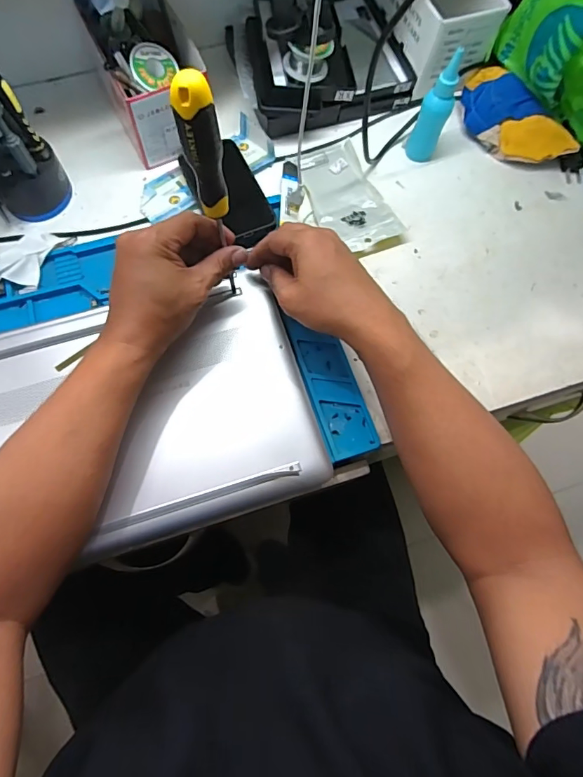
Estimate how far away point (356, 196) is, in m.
0.530
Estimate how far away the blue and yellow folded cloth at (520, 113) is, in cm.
56.3
